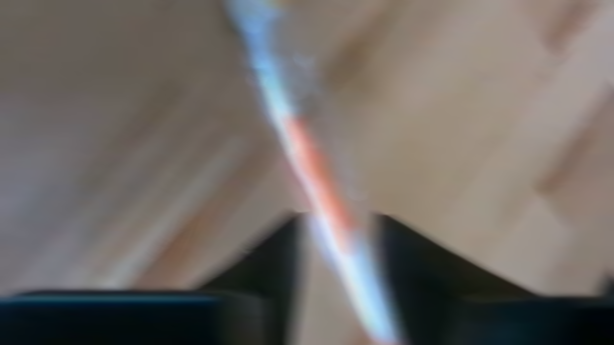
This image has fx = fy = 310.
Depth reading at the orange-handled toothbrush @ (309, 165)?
12.7 cm from the camera.

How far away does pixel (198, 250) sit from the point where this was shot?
Roughly 12.3 cm from the viewpoint.

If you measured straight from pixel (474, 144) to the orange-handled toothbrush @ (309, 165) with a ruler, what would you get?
~9.0 cm

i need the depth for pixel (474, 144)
Around 15.8 cm.

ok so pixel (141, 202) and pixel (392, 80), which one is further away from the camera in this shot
Looks like pixel (392, 80).

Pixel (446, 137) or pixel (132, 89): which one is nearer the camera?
That would be pixel (132, 89).

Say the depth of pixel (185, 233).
Roughly 12.0 cm from the viewpoint.

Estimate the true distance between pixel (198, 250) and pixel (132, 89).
About 6.4 cm apart.

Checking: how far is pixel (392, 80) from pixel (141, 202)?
11.5 cm

